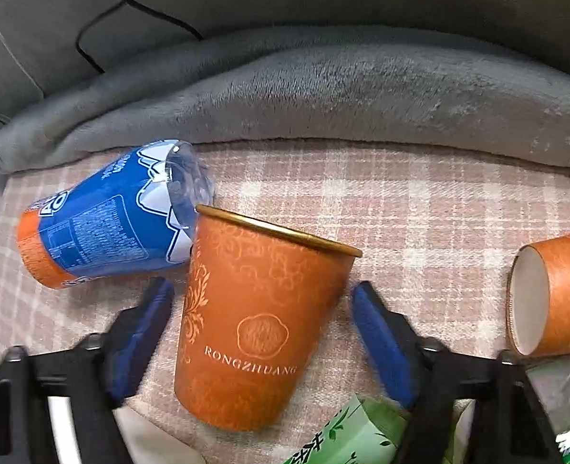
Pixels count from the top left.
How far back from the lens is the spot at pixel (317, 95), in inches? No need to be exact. 5 in
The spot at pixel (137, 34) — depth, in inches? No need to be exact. 5 in
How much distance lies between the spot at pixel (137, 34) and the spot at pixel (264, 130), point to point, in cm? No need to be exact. 10 cm
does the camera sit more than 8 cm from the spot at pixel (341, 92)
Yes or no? yes
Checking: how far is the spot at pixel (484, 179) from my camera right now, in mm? 132 mm
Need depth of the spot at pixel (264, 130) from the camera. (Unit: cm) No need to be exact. 15 cm
